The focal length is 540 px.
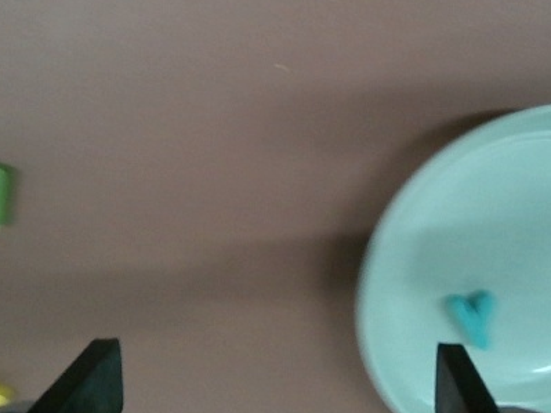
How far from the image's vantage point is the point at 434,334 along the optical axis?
0.289 meters

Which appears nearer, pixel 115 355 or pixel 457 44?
pixel 115 355

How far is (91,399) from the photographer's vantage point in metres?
0.139

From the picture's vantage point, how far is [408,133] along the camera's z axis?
261 mm

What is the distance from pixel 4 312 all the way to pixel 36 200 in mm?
66

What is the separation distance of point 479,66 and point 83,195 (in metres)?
0.208

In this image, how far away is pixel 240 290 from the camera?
0.956 ft

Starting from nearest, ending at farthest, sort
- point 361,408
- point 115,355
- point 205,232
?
point 115,355 < point 205,232 < point 361,408

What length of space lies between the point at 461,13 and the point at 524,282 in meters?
0.146

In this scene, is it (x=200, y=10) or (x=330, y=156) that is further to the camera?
(x=330, y=156)

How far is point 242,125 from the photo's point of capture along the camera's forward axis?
0.263 metres

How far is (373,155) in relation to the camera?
0.871 feet

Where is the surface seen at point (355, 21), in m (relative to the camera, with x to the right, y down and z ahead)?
(0.038, -0.088, 0.246)

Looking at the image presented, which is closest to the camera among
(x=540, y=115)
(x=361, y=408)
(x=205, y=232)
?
(x=540, y=115)

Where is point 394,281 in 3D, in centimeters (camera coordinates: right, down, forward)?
(6.1, 3.8, 27.3)

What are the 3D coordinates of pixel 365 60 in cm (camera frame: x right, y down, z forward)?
(4.3, -7.1, 25.1)

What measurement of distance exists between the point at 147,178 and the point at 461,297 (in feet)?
0.574

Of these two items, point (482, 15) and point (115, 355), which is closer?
point (115, 355)

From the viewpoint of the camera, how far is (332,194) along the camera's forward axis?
273 mm

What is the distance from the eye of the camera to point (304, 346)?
301 millimetres

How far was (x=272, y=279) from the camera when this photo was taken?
0.947 ft

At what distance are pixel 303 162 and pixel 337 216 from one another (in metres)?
0.034

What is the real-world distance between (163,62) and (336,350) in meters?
0.178
